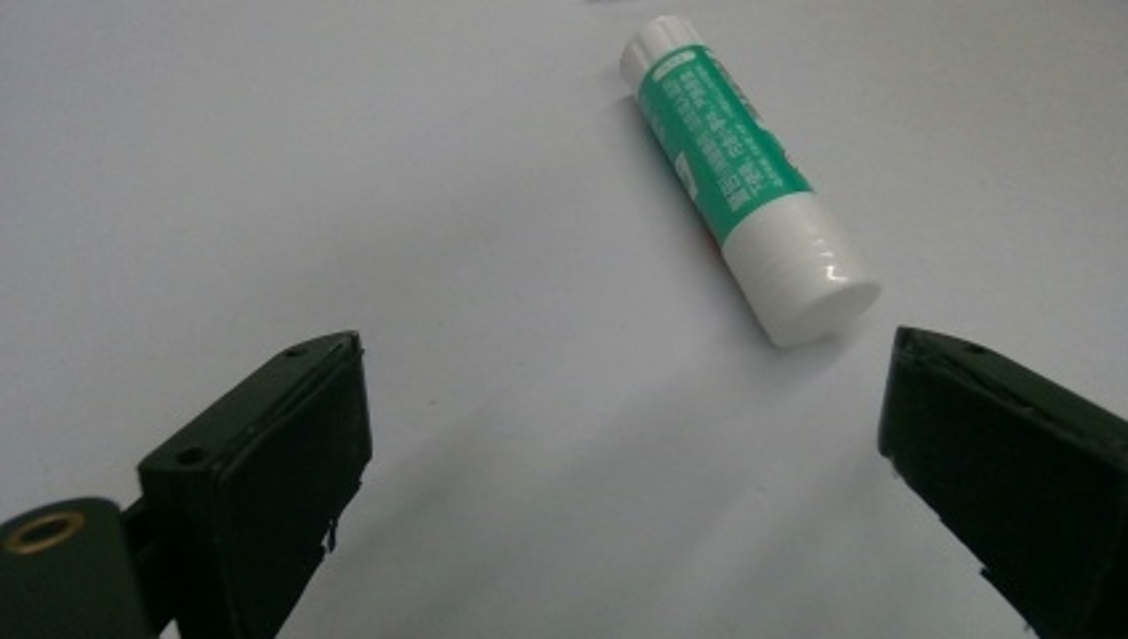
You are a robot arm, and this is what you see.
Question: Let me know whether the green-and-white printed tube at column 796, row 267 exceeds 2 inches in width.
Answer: no

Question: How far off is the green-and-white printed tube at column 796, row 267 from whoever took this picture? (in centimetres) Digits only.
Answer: 12.3

